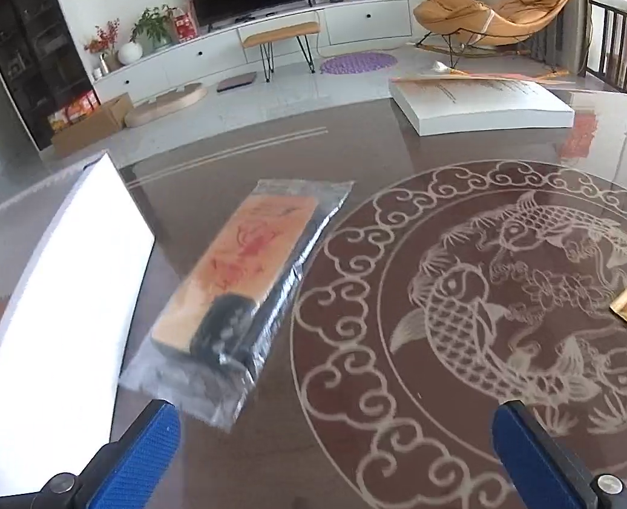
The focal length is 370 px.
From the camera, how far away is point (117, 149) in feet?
7.117

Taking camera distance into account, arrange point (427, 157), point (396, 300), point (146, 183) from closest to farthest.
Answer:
point (396, 300) → point (427, 157) → point (146, 183)

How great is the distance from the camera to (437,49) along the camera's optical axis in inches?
81.97

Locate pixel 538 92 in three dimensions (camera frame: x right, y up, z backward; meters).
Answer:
(0.284, 0.219, -0.388)

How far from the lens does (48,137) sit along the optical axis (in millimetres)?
2509

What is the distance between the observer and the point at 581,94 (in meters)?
0.438

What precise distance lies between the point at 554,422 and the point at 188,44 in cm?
293.9

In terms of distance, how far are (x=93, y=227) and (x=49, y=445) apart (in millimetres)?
153

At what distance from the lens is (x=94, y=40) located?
226.6 cm

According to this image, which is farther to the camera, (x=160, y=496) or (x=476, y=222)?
(x=476, y=222)

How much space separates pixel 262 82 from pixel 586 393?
2.600 metres

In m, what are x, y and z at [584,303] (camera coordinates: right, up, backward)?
(0.181, -0.028, -0.200)

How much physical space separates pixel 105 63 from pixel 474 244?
10.508 feet

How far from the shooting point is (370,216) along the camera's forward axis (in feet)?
0.980

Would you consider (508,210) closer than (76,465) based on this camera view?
No

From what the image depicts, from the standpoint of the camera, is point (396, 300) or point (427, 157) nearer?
point (396, 300)

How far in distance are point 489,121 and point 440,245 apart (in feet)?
0.674

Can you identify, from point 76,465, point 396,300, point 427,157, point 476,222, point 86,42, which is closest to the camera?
point 76,465

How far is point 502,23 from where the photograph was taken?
1.447 m

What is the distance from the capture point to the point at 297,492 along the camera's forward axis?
16.0 cm

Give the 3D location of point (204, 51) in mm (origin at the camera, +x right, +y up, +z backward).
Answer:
(-813, 1515, -2391)

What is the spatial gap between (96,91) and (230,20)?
119.0 centimetres

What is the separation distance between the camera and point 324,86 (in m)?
2.060
